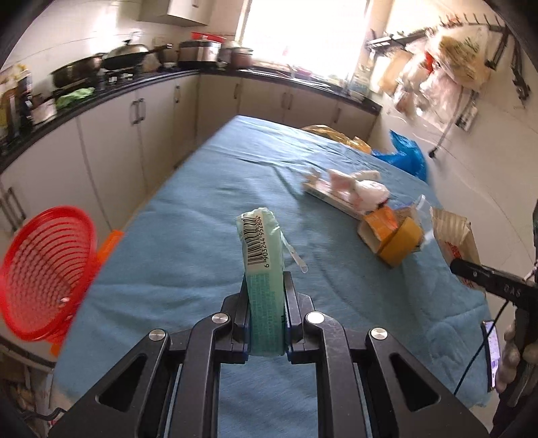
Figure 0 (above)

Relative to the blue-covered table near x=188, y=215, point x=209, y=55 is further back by 91.5 cm.
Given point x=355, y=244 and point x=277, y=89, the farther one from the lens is point x=277, y=89.
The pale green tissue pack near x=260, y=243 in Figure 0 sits 9.3 cm from the camera.
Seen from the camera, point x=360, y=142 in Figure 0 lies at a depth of 89.9 cm.
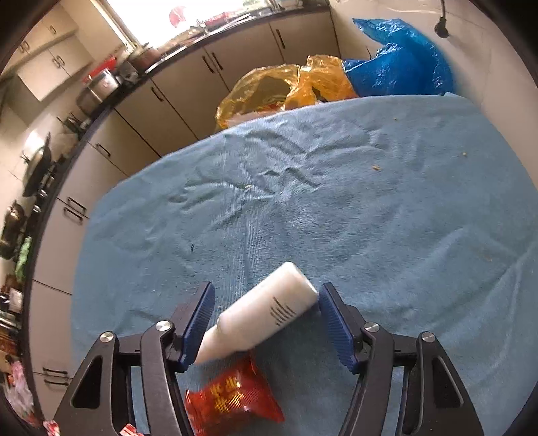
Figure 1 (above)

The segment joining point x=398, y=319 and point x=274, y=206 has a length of 12.9 cm.
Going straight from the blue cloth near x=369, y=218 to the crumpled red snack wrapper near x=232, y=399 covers 15.5 cm.
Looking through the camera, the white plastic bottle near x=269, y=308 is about 10.7 cm away.
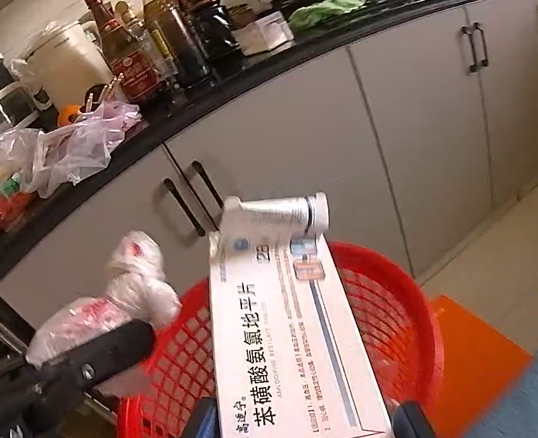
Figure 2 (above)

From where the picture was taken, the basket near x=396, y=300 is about 21.9 cm away.
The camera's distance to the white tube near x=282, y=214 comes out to 15.3 cm.
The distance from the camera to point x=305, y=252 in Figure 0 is 24.7 cm.
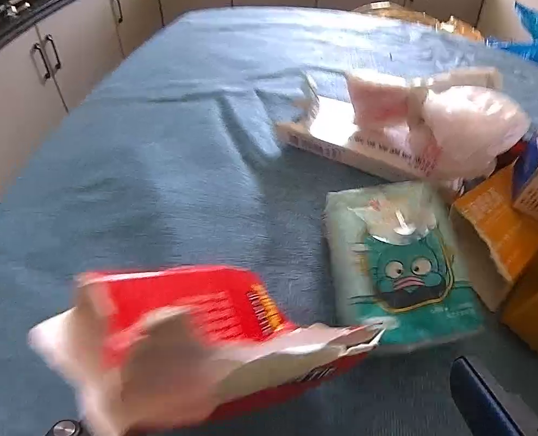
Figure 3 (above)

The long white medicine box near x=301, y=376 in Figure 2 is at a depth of 10.9 cm.
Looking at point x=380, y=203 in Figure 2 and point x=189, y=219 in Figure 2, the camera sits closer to point x=189, y=219 in Figure 2.
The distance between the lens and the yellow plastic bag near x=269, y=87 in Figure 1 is 56.3 cm.
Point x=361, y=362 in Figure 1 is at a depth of 5.9 cm.
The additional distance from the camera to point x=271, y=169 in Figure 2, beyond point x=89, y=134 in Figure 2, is 17.9 cm.
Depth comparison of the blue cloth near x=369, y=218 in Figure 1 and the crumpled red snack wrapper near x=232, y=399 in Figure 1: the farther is the blue cloth.
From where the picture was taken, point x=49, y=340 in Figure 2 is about 14.3 cm away.
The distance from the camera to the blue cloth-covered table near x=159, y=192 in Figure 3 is 18.5 cm.
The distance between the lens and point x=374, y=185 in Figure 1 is 14.9 cm.
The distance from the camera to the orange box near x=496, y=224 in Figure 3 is 13.0 cm.
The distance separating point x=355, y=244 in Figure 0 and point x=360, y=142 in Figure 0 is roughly 82.8 cm.
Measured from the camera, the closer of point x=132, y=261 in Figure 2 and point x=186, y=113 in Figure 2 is point x=132, y=261 in Figure 2.
